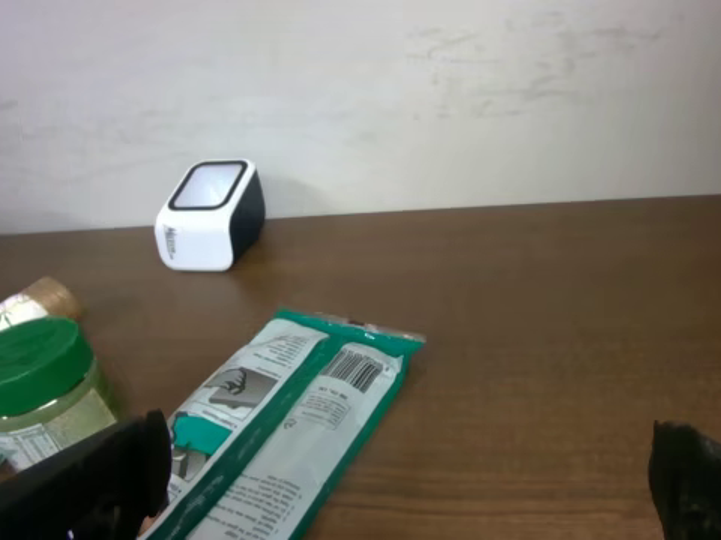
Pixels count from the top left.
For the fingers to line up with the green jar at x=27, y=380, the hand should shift 20.6cm left.
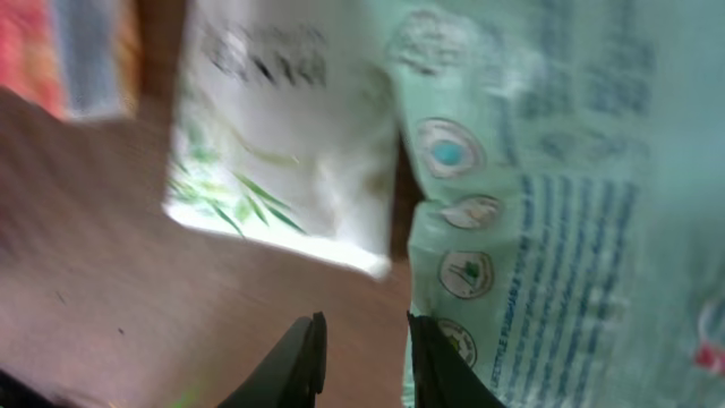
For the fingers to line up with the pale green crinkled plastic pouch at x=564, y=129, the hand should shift 4.8cm right.
